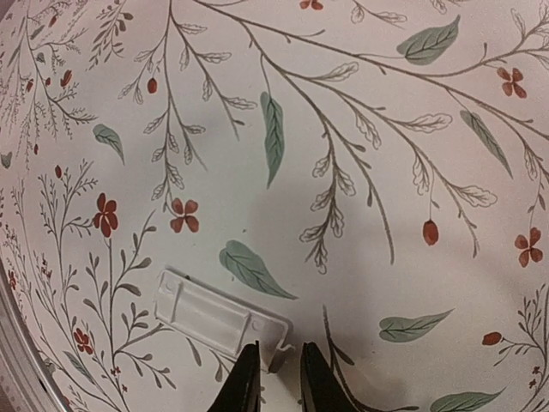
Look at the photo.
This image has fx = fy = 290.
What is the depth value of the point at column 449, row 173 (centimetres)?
That's 8.7 centimetres.
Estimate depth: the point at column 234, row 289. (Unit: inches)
Approximately 4.1 inches.
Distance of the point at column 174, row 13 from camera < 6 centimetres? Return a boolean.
false
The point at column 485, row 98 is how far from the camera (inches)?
Roughly 3.3 inches from the viewpoint.
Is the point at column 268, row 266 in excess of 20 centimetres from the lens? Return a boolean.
false
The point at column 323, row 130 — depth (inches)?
Looks like 3.9 inches.
